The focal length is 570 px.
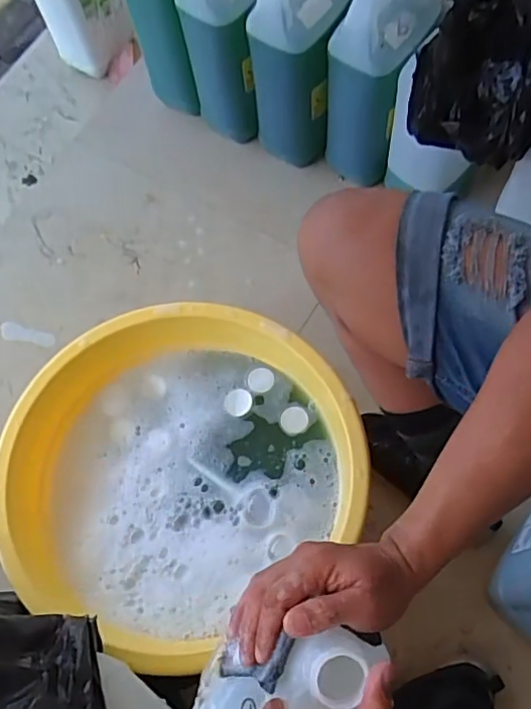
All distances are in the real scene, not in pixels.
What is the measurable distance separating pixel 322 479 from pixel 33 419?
16.37 inches

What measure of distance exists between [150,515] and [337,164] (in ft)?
2.433

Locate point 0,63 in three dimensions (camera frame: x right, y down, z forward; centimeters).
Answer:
(-73.7, -79.0, 183.3)

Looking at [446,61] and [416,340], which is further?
[446,61]

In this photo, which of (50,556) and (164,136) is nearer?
(50,556)

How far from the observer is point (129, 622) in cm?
72.2

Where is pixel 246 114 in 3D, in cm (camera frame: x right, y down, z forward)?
(-3.2, -43.6, 117.9)

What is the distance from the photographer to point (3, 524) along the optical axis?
0.779 meters

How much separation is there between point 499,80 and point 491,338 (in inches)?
18.64

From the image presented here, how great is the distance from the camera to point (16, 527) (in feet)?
2.534

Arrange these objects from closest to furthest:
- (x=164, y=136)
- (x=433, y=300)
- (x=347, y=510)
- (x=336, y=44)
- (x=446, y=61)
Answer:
(x=433, y=300), (x=347, y=510), (x=446, y=61), (x=336, y=44), (x=164, y=136)

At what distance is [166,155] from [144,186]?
8.0cm

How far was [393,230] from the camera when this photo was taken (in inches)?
21.12

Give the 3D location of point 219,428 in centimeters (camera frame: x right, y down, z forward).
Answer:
(-6.7, 11.2, 83.5)

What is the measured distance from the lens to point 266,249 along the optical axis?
3.648ft

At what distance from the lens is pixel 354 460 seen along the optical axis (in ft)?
2.388

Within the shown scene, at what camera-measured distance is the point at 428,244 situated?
52.3 centimetres

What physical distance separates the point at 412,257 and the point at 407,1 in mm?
622

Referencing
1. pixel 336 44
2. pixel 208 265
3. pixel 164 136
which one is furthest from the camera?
pixel 164 136

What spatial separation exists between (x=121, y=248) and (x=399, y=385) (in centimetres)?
68.5

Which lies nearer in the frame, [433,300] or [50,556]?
[433,300]

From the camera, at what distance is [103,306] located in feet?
3.602

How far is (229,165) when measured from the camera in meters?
1.223
